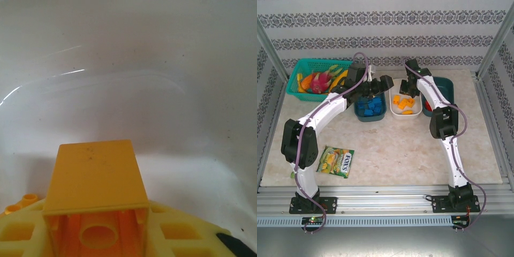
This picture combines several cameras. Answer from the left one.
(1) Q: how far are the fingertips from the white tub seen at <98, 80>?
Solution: 6.8 cm
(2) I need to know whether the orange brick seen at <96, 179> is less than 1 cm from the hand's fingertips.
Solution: no
